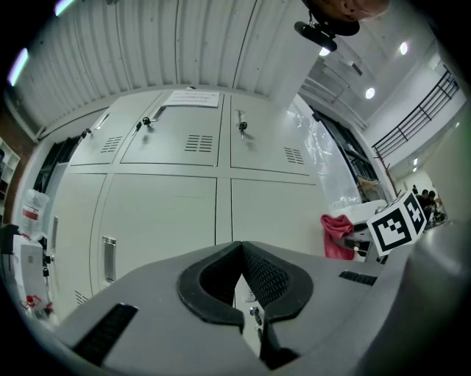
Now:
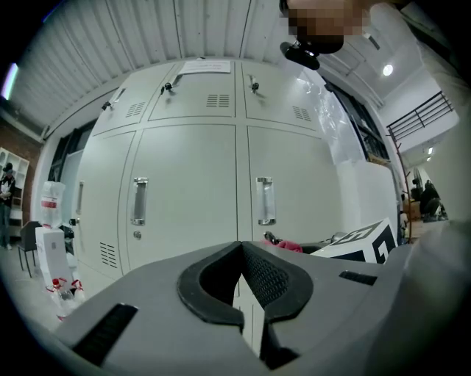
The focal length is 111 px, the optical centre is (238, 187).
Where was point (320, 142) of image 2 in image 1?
[313, 188]
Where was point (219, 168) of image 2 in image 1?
[194, 236]
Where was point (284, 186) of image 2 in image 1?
hidden
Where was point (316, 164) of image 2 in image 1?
[309, 218]
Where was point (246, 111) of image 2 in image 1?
[231, 157]
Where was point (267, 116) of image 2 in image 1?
[255, 163]
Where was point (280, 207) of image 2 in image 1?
hidden
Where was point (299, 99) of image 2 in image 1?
[291, 137]
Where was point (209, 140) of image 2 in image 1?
[184, 198]
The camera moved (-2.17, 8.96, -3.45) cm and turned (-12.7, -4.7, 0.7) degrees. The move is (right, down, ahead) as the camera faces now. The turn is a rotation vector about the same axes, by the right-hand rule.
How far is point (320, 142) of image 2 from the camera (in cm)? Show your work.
Match in image 1: (313, 188)
Lens distortion: too large to triangulate
Depth ≈ 30.9 cm
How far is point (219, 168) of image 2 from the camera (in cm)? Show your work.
Match in image 1: (194, 236)
Lens distortion: too large to triangulate
Depth ≈ 24.3 cm
